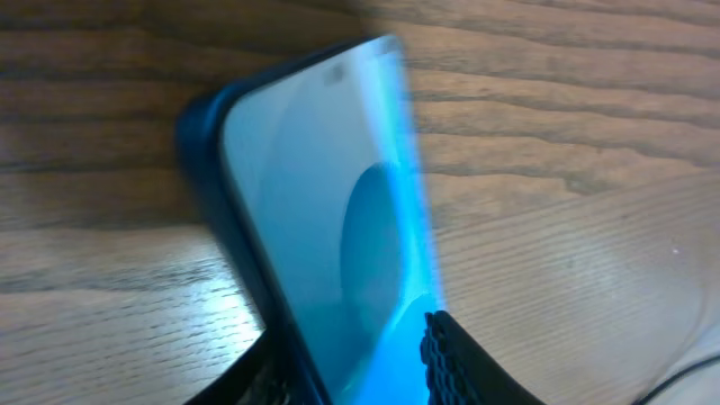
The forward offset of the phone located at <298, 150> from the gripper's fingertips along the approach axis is 0.9 in.
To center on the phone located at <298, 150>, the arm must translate left.
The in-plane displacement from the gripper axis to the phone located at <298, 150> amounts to 0.6 in to the left and 1.6 in up.
